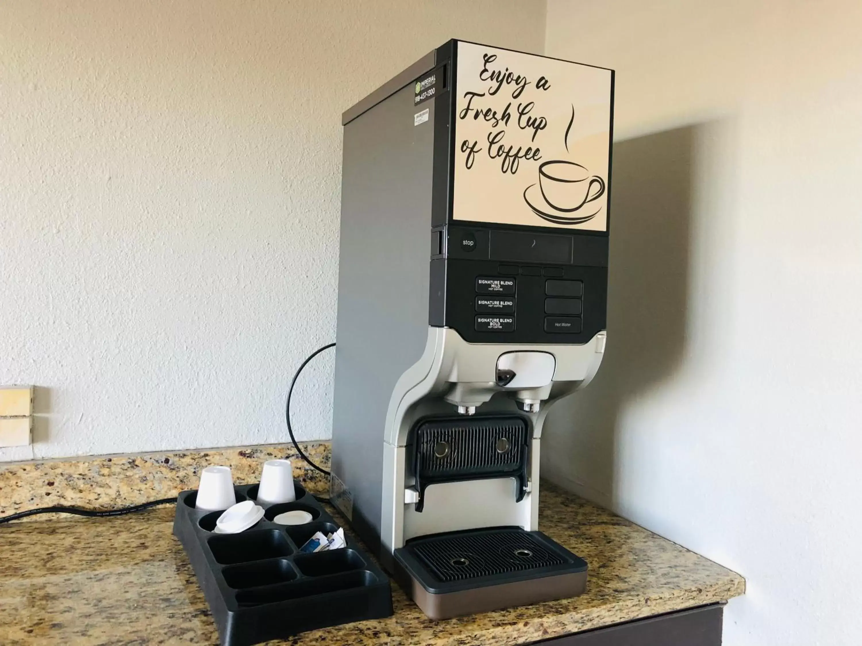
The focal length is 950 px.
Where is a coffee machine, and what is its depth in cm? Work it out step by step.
Location: (468, 316)
Endpoints: (442, 618), (490, 49)
Span in pixels = √((490 - 442)² + (618 - 49)²) = 571 px
Physical span ≈ 77.4 cm
Distance from the camera = focal length · physical span / span in pixels = 950 · 77.4 / 571 = 128.8 cm
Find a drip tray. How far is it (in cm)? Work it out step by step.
Location: (486, 570)
Endpoints: (396, 574), (586, 568)
Span in pixels = √((586 - 396)² + (574 - 568)²) = 190 px
Physical span ≈ 25.2 cm
Distance from the camera = focal length · physical span / span in pixels = 950 · 25.2 / 190 = 126.0 cm
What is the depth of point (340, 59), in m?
1.718
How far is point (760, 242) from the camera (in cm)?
135.4
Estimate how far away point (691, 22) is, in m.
1.485
